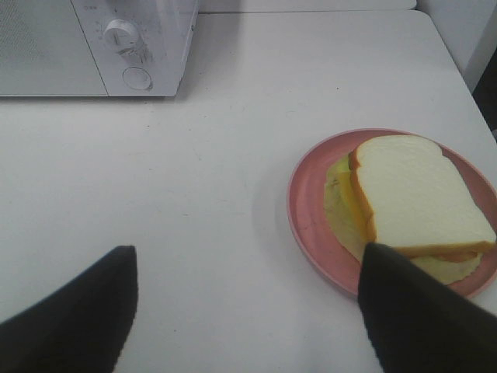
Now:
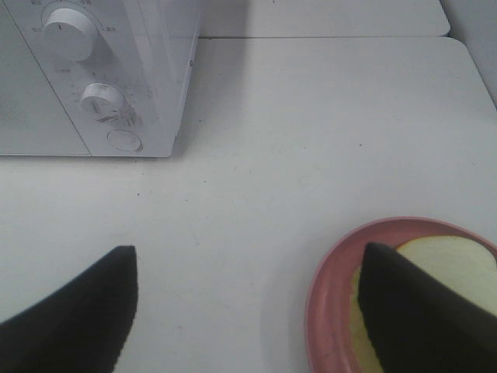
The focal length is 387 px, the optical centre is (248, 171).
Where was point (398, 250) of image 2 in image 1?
[362, 144]
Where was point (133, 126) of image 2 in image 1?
[145, 63]
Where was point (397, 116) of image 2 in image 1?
[369, 67]
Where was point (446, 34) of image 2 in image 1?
[414, 8]
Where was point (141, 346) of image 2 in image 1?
[153, 227]
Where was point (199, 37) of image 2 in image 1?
[199, 11]
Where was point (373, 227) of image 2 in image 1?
[345, 137]
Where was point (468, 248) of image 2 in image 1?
[419, 142]
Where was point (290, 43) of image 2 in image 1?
[278, 16]
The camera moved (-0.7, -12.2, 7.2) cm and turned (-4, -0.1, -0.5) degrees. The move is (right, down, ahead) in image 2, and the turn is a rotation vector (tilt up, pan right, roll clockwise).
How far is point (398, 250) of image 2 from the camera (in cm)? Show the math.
In image 1: (362, 144)
Lens distortion: small
Corrected for the turn = (362, 144) rotated by (4, 0.1, 0.5) degrees = (364, 118)
Disparity in y = 118 − 250 = -132 px
Pixels from centre = 118 − 171 = -53 px
Depth = (focal length × move down − pixels from centre × move ahead) / disparity = (387 × (-12.2) − (-53) × 7.2) / (-132) = (-4721.4 − (-381.6)) / (-132) = -4339.8 / (-132) = 32.9 cm
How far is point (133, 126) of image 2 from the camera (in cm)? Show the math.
In image 1: (145, 63)
Lens distortion: small
Corrected for the turn = (145, 63) rotated by (4, 0.1, 0.5) degrees = (145, 32)
Disparity in y = 32 − 126 = -94 px
Pixels from centre = 32 − 171 = -139 px
Depth = (focal length × move down − pixels from centre × move ahead) / disparity = (387 × (-12.2) − (-139) × 7.2) / (-94) = (-4721.4 − (-1000.8)) / (-94) = -3720.6 / (-94) = 39.6 cm
